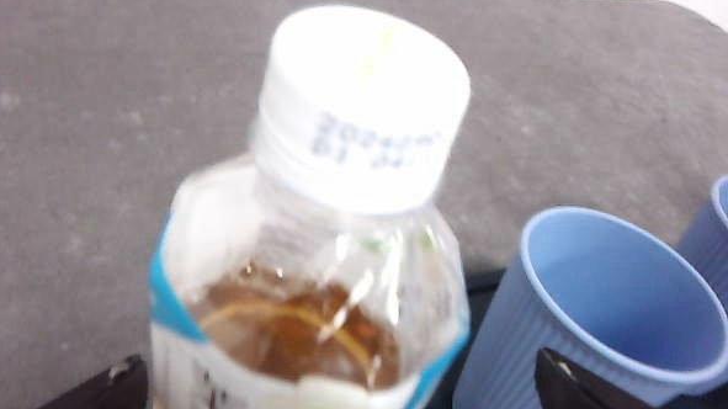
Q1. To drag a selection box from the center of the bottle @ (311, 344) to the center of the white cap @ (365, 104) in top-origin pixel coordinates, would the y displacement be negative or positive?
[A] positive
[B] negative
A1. B

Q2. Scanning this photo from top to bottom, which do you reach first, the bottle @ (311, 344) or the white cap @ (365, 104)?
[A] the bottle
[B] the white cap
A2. B

